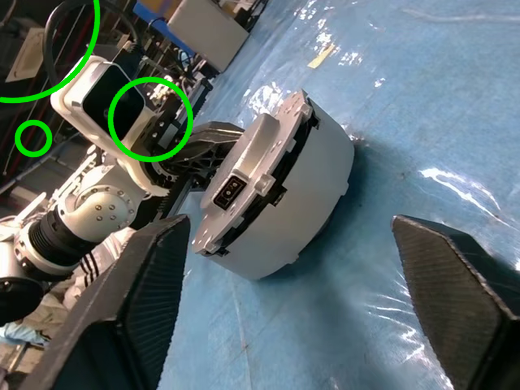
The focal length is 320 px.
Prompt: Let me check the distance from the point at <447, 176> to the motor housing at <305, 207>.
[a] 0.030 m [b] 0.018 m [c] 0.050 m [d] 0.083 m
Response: [c] 0.050 m

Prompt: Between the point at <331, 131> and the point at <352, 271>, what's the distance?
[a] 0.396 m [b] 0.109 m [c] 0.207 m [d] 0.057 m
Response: [d] 0.057 m

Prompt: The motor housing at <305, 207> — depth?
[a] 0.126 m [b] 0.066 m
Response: [a] 0.126 m

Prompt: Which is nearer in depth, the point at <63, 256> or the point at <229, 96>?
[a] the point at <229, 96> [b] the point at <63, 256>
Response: [b] the point at <63, 256>

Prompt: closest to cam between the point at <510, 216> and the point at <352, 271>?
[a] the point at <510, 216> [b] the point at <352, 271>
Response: [a] the point at <510, 216>

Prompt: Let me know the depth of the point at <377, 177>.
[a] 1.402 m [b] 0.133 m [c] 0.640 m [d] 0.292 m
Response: [b] 0.133 m

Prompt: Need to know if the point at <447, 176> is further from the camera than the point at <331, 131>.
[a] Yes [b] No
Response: [b] No

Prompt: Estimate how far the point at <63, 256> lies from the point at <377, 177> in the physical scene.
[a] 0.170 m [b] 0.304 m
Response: [b] 0.304 m

